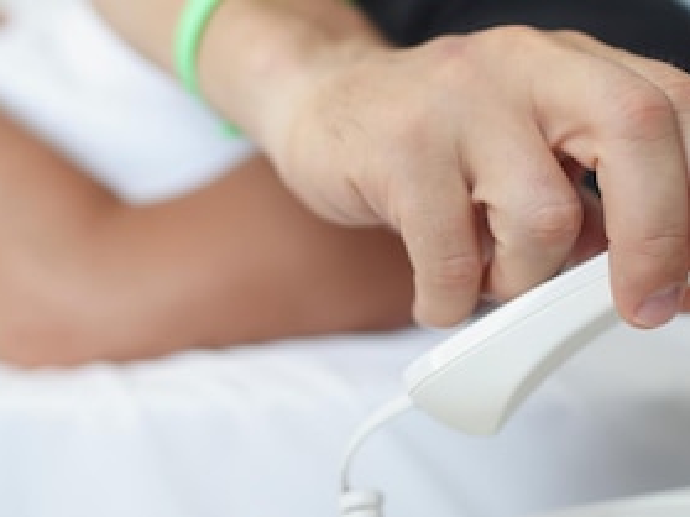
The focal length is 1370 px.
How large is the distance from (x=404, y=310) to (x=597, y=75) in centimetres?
33

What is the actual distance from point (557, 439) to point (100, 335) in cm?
22

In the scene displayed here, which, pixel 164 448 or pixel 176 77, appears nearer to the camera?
pixel 164 448

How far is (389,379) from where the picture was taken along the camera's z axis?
1.91 feet

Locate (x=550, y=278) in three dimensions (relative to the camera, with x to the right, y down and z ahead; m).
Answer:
(0.06, 0.01, 0.41)

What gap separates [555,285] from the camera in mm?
376

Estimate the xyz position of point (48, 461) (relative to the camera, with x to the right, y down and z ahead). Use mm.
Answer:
(-113, 78, 544)

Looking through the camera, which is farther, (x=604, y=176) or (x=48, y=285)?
(x=48, y=285)

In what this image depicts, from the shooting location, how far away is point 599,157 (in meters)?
0.36

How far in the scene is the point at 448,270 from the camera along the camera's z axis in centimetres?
41

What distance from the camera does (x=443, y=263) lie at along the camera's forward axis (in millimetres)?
404

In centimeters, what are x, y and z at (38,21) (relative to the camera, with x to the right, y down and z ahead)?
(-20, -15, 91)

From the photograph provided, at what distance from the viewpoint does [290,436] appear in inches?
21.6

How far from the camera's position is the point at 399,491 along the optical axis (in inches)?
21.3

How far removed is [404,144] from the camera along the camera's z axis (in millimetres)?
404

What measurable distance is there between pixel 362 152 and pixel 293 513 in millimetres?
172

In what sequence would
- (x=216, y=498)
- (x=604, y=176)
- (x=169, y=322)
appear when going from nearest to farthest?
(x=604, y=176) < (x=216, y=498) < (x=169, y=322)

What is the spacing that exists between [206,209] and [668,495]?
31cm

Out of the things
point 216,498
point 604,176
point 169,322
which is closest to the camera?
point 604,176

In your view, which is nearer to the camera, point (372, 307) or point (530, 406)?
point (530, 406)

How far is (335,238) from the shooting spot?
0.65 meters

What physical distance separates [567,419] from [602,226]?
0.17m

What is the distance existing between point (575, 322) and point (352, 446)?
9 centimetres
